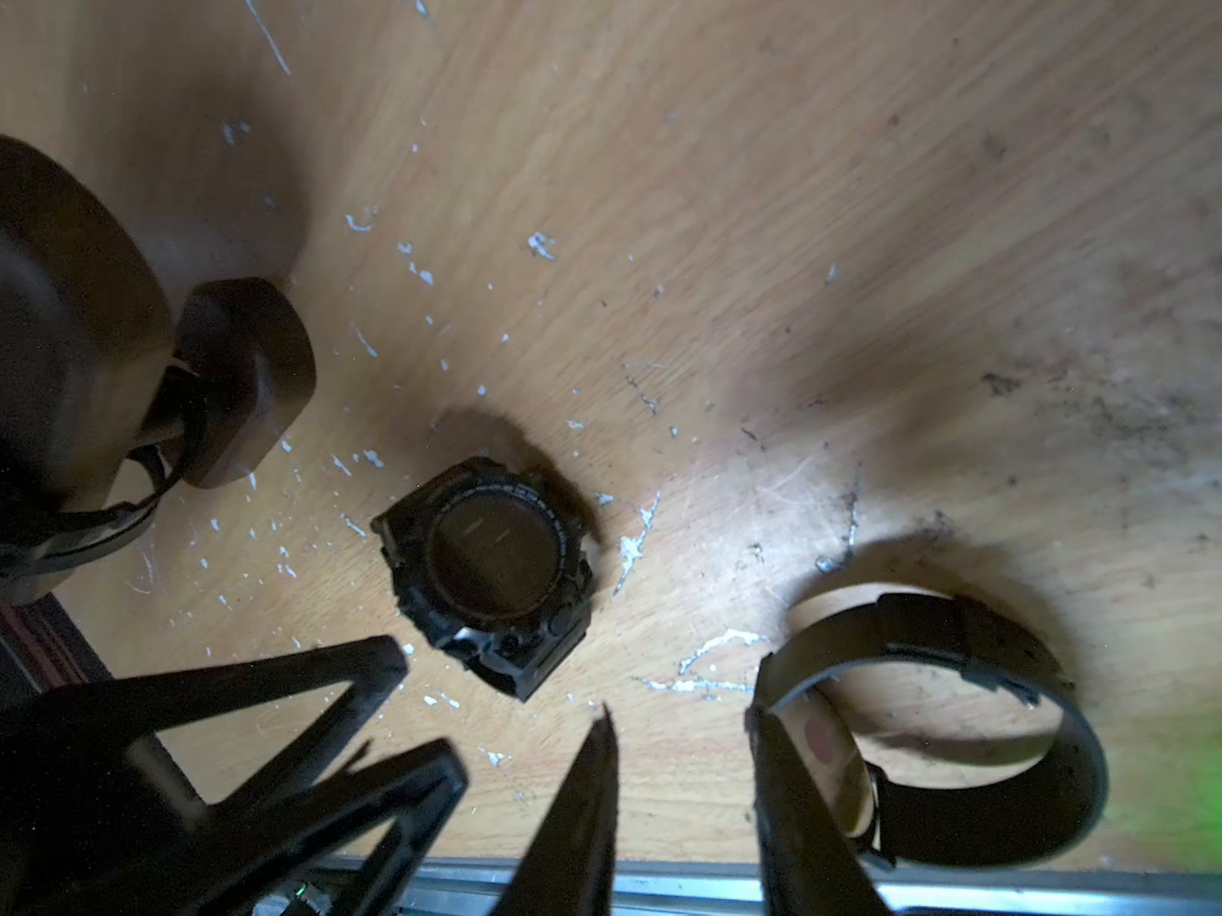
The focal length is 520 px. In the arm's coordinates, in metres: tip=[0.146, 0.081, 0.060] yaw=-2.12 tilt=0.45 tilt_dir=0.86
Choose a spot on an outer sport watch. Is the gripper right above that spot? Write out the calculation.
Outer sport watch: pixel (481, 537)
Where the gripper would land: (763, 575)
Error right in the image ≈ -0.074 m
Error up in the image ≈ 0.008 m
Image right, in the arm's axes = (cos(yaw), sin(yaw)) = (cos(-2.12), sin(-2.12)) = (-0.522, -0.853)
Image up, in the arm's axes = (-sin(yaw), cos(yaw)) = (0.853, -0.522)
Move = error right × image right + error up × image up = -0.074 × (-0.522, -0.853) + 0.008 × (0.853, -0.522) = (0.045, 0.059) m
New position = tip + move = (0.146, 0.081) + (0.045, 0.059) = (0.191, 0.140) m
Distance to move = √(0.045² + 0.059²) = 0.074 m
Lined up (within 0.02 m)? 0.074 ≥ 0.02, so no
